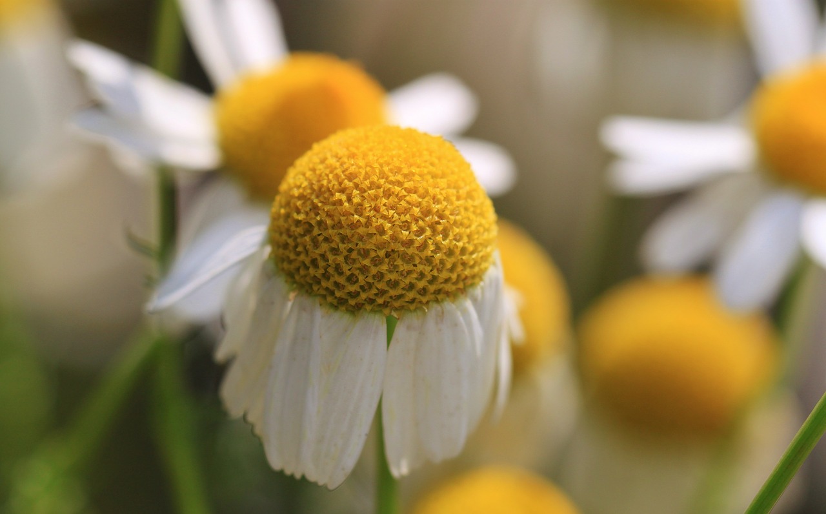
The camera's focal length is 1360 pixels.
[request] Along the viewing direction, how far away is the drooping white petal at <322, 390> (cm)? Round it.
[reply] 5 centimeters
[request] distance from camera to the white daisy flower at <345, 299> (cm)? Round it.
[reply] 5 centimeters
